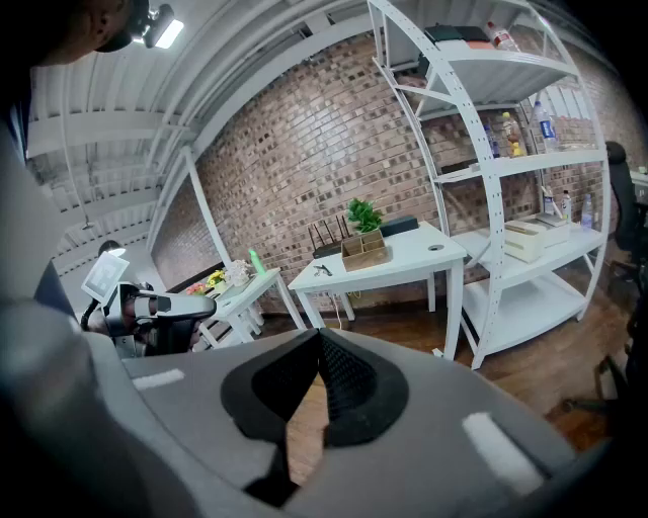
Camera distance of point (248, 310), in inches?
67.5 in.
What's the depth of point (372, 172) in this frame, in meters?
0.942 m.
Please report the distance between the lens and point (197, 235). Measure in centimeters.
193.1 cm.
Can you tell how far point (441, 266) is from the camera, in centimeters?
48.7 cm.
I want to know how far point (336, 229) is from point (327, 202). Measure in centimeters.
21.5 cm.
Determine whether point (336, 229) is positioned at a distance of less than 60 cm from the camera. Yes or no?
No.
